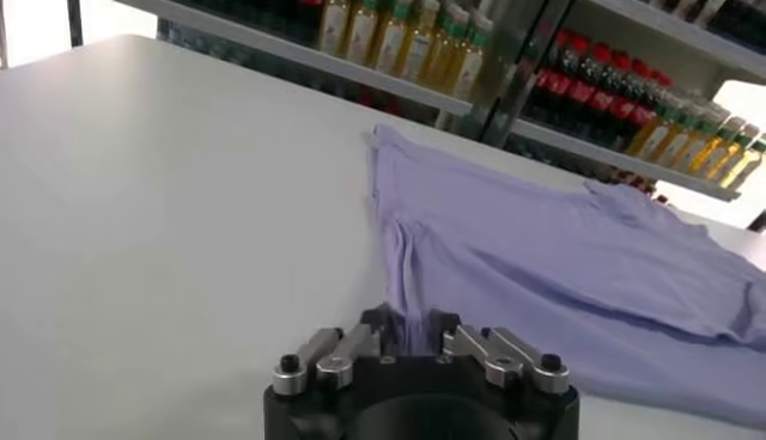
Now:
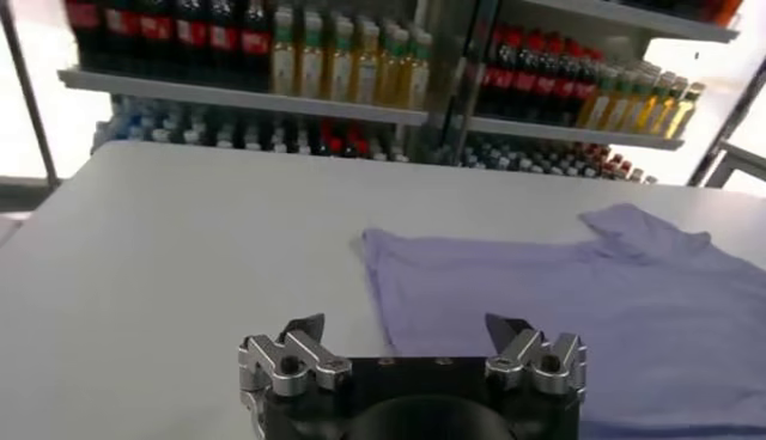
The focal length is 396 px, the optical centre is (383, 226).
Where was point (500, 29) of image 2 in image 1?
[566, 33]
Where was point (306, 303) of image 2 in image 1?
[291, 232]
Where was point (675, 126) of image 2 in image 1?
[734, 175]
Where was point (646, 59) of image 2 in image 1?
[716, 101]
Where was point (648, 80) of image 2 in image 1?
[715, 119]
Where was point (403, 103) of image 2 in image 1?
[449, 89]
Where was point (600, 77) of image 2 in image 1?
[663, 105]
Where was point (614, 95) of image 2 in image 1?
[675, 127]
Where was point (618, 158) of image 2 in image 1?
[662, 199]
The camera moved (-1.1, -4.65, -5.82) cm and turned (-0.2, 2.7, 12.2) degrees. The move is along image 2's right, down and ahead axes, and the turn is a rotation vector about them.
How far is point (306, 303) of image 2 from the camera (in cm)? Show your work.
Match in image 1: (291, 232)
Lens distortion: small
With the camera's turn undone = (291, 232) rotated by (0.2, -2.7, -12.2) degrees = (275, 252)
Parallax in y = 252 − 303 = -51 px
Pixels from centre = 252 − 226 = 26 px
Depth = (focal length × move down − pixels from centre × move ahead) ÷ parallax = (396 × (-4.65) − 26 × (-5.82)) ÷ (-51) = (-1841.4 − (-151.32)) ÷ (-51) = -1690.08 ÷ (-51) = 33.1 cm
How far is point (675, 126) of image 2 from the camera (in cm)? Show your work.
Match in image 1: (734, 175)
Lens distortion: small
With the camera's turn undone = (734, 175) rotated by (0.2, -2.7, -12.2) degrees = (685, 107)
Parallax in y = 107 − 126 = -19 px
Pixels from centre = 107 − 226 = -119 px
Depth = (focal length × move down − pixels from centre × move ahead) ÷ parallax = (396 × (-4.65) − (-119) × (-5.82)) ÷ (-19) = (-1841.4 − 692.58) ÷ (-19) = -2533.98 ÷ (-19) = 133.4 cm
